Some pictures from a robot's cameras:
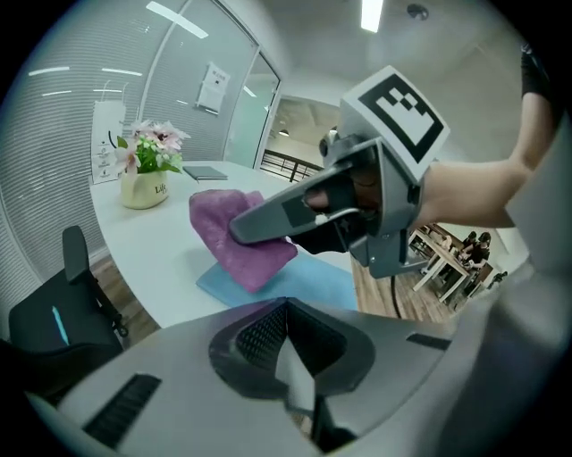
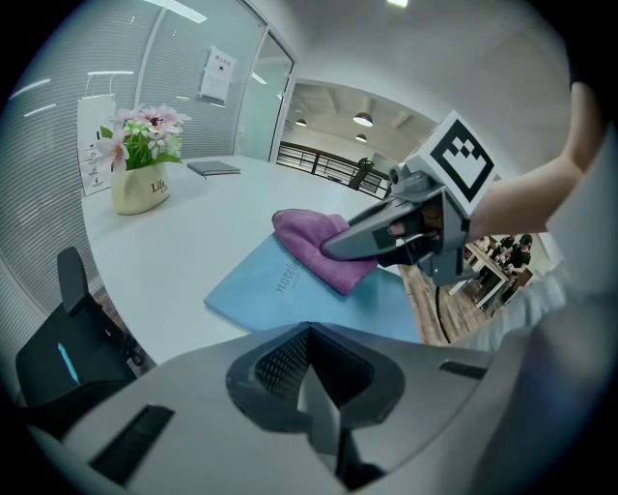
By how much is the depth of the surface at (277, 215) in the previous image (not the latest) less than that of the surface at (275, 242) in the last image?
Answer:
0.084m
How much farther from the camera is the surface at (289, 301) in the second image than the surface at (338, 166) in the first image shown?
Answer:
0.033m
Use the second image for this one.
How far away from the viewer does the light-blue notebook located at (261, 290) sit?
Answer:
0.129m
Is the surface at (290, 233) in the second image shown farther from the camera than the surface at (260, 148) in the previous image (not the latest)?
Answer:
No
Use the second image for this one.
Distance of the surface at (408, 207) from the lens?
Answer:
0.107m
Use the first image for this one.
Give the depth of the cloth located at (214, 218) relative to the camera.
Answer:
0.130m
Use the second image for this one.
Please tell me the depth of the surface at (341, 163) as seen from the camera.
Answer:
2.398m
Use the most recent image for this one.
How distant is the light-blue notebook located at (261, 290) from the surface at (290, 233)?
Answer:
0.078m
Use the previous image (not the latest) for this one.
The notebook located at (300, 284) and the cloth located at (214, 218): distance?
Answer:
0.143m
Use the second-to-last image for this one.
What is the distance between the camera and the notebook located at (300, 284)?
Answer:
0.186m
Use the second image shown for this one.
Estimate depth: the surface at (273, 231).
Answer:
0.229m
